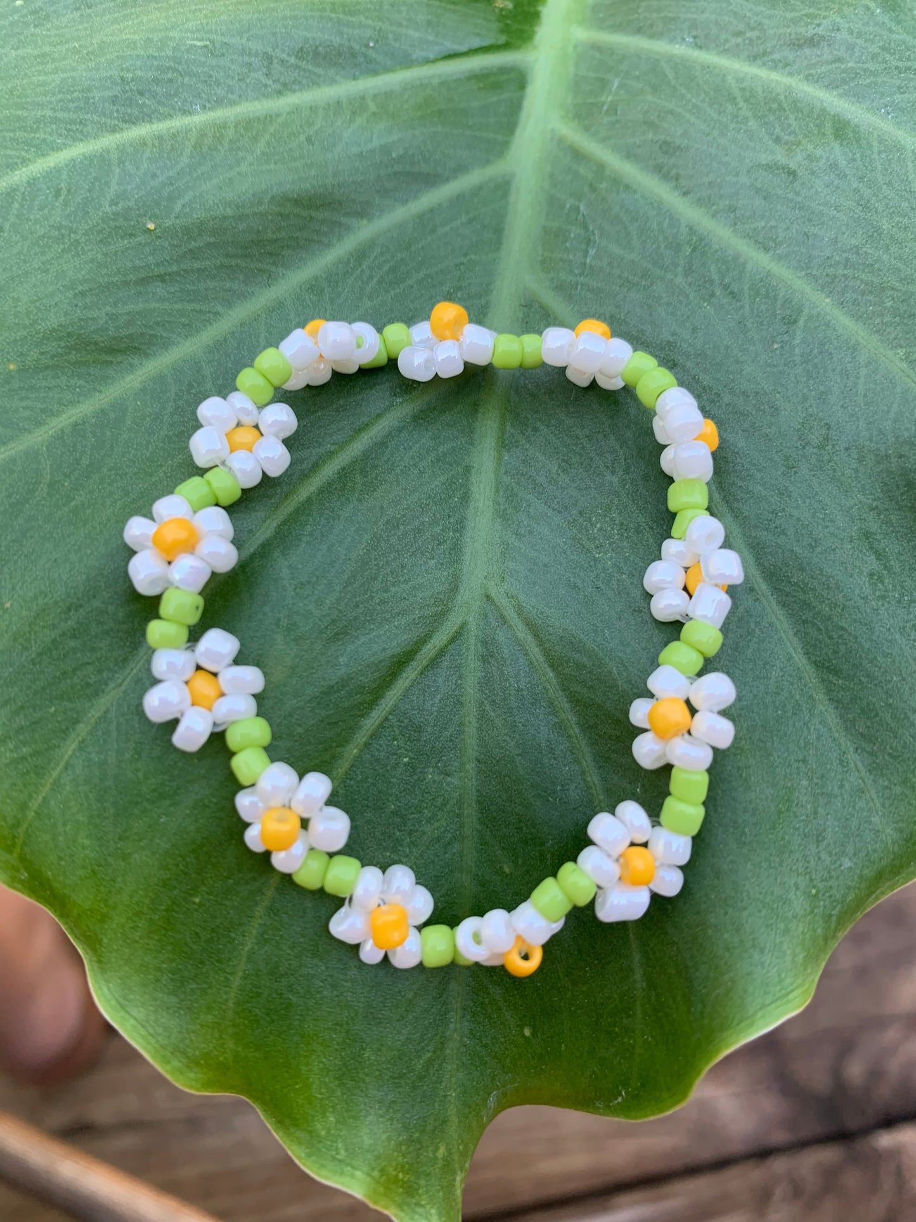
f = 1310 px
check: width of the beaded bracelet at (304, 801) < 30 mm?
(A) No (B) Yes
A

